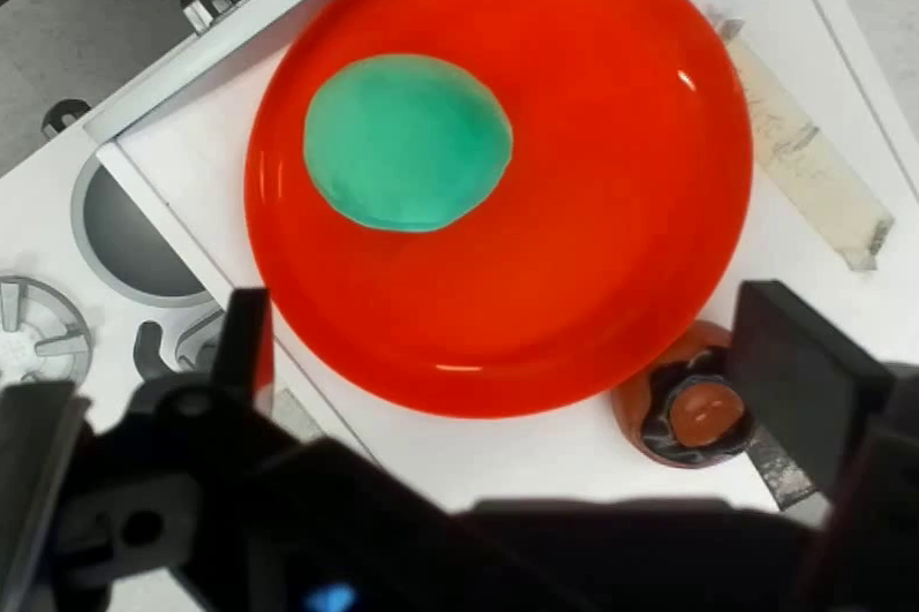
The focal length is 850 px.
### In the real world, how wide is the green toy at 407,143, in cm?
Just about 6.7cm.

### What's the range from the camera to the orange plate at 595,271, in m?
That's 0.331m.

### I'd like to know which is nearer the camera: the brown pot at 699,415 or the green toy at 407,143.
The green toy, I think.

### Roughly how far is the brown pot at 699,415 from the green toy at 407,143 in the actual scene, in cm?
Around 16.8cm, point to point.

